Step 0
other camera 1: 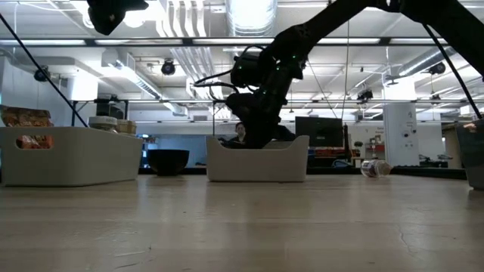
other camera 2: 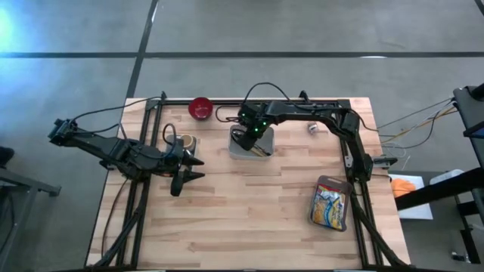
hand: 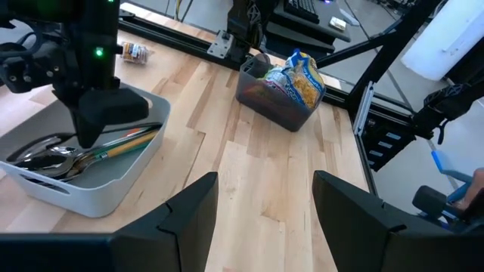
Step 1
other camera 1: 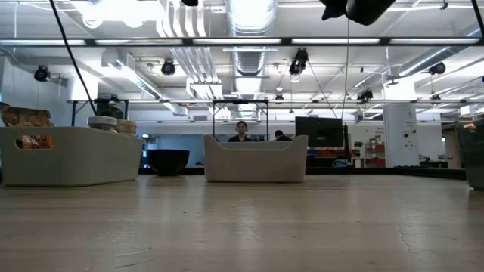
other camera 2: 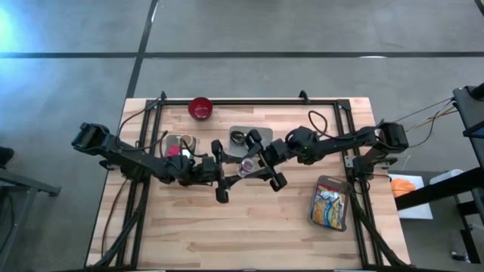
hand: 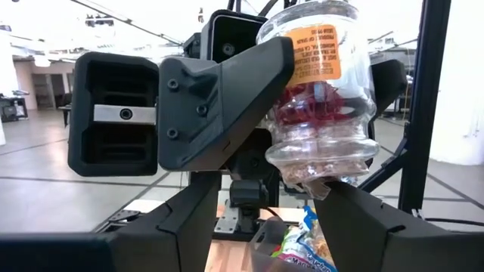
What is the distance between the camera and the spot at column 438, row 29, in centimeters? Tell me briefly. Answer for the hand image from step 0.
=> The depth of the spot at column 438, row 29 is 341.9cm.
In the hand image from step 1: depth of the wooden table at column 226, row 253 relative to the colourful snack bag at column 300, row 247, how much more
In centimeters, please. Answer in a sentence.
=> Seen from the camera, the wooden table at column 226, row 253 lies further off than the colourful snack bag at column 300, row 247 by about 15.6cm.
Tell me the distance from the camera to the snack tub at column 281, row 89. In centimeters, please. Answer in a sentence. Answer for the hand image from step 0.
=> From where the picture was taken, the snack tub at column 281, row 89 is about 53.1cm away.
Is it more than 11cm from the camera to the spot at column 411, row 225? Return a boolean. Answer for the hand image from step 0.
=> False
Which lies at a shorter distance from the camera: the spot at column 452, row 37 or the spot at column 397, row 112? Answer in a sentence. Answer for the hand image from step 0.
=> Checking the spot at column 452, row 37 against the spot at column 397, row 112, the one with less depth is the spot at column 397, row 112.
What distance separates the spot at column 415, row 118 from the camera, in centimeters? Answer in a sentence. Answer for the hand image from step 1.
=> The picture puts the spot at column 415, row 118 at a depth of 49.6cm.
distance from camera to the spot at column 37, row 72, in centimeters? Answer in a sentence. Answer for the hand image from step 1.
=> The spot at column 37, row 72 lies at roughly 527.4cm from the camera.
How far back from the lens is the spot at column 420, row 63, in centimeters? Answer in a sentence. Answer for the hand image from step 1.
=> Along the camera's viewing axis, the spot at column 420, row 63 is 45.9cm out.
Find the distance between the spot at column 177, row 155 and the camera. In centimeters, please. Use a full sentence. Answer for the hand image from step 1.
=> The camera's distance to the spot at column 177, row 155 comes out to 11.5cm.
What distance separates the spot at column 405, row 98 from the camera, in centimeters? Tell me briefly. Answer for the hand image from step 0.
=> The depth of the spot at column 405, row 98 is 320.1cm.
